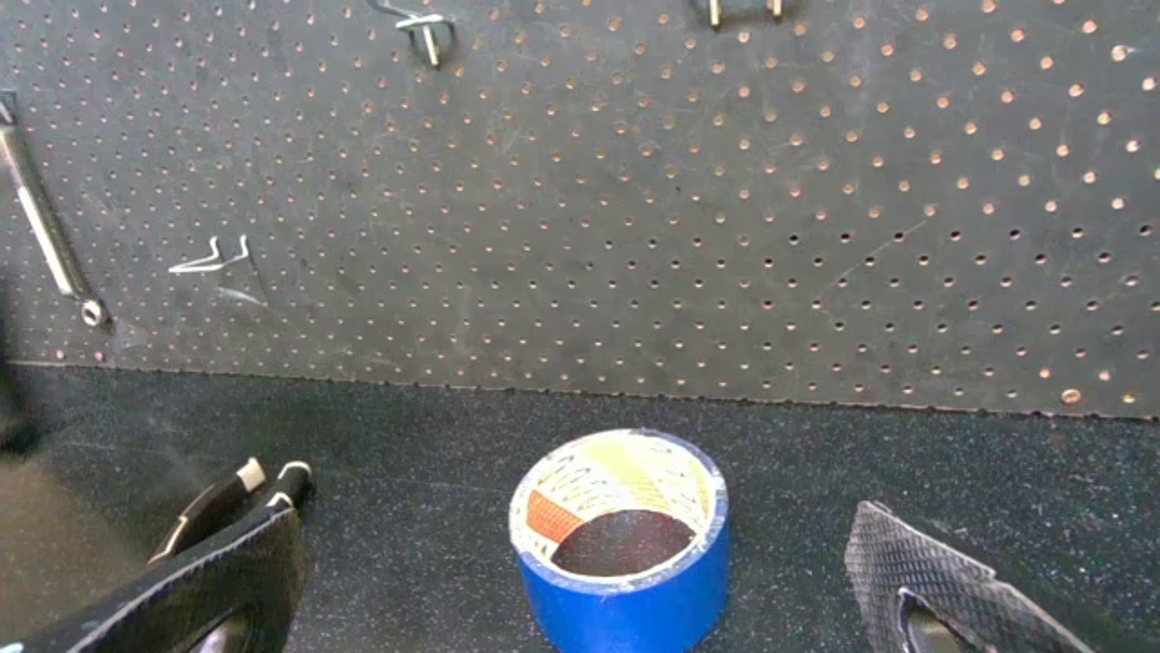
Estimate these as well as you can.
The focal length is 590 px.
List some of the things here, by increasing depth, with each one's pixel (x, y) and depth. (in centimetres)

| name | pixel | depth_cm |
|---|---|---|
| blue tape roll | [671, 606] | 21.2 |
| black pegboard | [948, 204] | 28.6 |
| metal wrench | [69, 280] | 52.1 |

